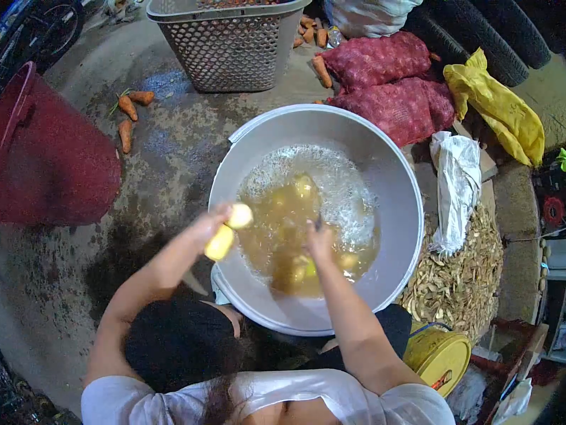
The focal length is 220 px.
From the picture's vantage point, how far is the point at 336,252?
61.9 cm

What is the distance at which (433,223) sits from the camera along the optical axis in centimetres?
71.7

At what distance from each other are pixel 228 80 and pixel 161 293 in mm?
662

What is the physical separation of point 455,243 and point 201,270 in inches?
34.78

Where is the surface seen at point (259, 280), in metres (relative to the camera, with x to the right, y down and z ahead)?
(-0.064, 0.187, 0.580)

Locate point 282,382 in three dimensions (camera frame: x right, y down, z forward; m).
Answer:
(0.003, 0.199, 0.198)

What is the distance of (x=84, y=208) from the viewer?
606mm

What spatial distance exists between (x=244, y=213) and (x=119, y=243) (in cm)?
54.2

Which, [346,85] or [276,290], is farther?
[346,85]

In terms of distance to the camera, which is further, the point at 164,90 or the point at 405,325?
the point at 164,90

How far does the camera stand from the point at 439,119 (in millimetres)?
650

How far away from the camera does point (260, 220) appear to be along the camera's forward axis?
2.002 ft

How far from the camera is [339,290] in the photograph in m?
0.40

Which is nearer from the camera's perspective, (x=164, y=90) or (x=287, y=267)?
(x=287, y=267)

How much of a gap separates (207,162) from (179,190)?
130 mm

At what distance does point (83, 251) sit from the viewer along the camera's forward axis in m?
0.58

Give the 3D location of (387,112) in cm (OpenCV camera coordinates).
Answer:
(35.5, -33.4, 61.6)

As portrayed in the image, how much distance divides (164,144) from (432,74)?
1.21 m

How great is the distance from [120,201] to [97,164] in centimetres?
22.7

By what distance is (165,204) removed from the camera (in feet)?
2.12

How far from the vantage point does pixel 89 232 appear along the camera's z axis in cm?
59.2
